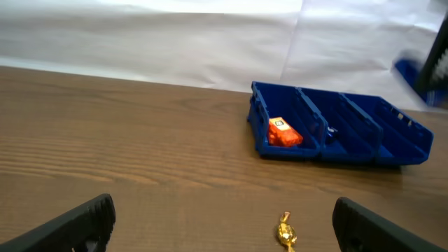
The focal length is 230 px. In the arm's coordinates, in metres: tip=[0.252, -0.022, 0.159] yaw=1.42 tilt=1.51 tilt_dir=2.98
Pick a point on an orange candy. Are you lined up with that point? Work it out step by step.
Orange candy: pixel (283, 136)
Spot straight below the gripper: below the picture
Error right in the picture ≈ 0.112 m
Error up in the picture ≈ 0.264 m
Picture right, in the arm's axes = (cos(yaw), sin(yaw)) = (cos(1.42), sin(1.42)) = (0.150, 0.989)
Picture up, in the arm's axes = (-sin(yaw), cos(yaw)) = (-0.989, 0.150)
Move = error right × picture right + error up × picture up = 0.112 × (0.150, 0.989) + 0.264 × (-0.989, 0.150) = (-0.244, 0.150) m
Target = tip + move = (0.252, -0.022) + (-0.244, 0.150) = (0.008, 0.128) m
Length of the move = √((-0.244)² + 0.150²) = 0.286 m
Lined up (within 0.02 m)? 0.286 ≥ 0.02, so no
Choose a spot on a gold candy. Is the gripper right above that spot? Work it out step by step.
Gold candy: pixel (287, 235)
Spot straight below the gripper: below the picture
Error right in the picture ≈ 0.097 m
Error up in the picture ≈ 0.102 m
Picture right, in the arm's axes = (cos(yaw), sin(yaw)) = (cos(1.42), sin(1.42)) = (0.150, 0.989)
Picture up, in the arm's axes = (-sin(yaw), cos(yaw)) = (-0.989, 0.150)
Move = error right × picture right + error up × picture up = 0.097 × (0.150, 0.989) + 0.102 × (-0.989, 0.150) = (-0.086, 0.111) m
Target = tip + move = (0.252, -0.022) + (-0.086, 0.111) = (0.166, 0.089) m
Length of the move = √((-0.086)² + 0.111²) = 0.140 m
Lined up (within 0.02 m)? 0.140 ≥ 0.02, so no
